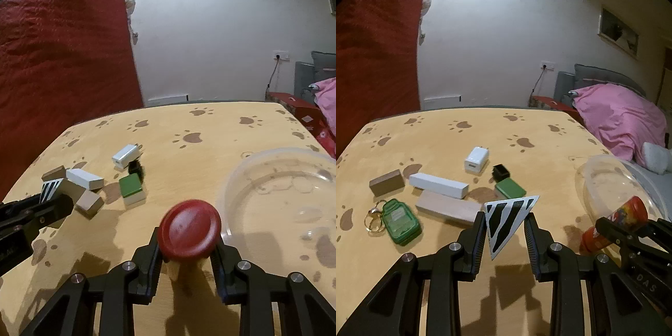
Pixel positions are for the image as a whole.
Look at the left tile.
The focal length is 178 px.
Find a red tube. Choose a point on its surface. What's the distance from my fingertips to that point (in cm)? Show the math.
Where the fingertips would meet: at (189, 235), depth ≈ 12.9 cm
Red tube: at (190, 227), depth ≈ 10.2 cm
Forward = object depth - fingertip depth = 10.2 - 12.9 = -2.7 cm
Right of the fingertips ≈ 0.0 cm
Down from the fingertips ≈ -1.2 cm
Total distance = √(forward² + right² + down²) = √((-2.7)² + 0.0² + (-1.2)²) = 3.0 cm
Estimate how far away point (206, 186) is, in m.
0.236
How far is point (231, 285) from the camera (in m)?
0.070
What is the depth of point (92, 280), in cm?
6.8
